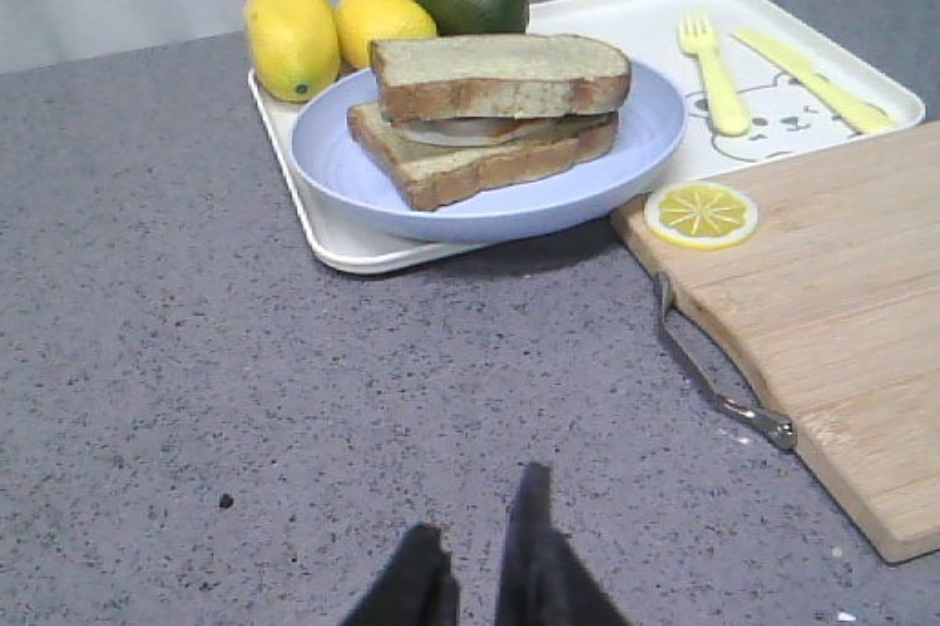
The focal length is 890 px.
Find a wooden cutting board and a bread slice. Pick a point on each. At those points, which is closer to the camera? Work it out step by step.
Wooden cutting board: at (895, 307), depth: about 40.7 cm
Bread slice: at (460, 75), depth: about 46.1 cm
Compare the depths: 40.7 < 46.1
Closer to the camera: wooden cutting board
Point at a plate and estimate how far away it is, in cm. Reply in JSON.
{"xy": [338, 170], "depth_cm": 52.3}
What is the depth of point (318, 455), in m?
0.382
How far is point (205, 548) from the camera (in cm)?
35.1
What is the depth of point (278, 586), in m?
0.336
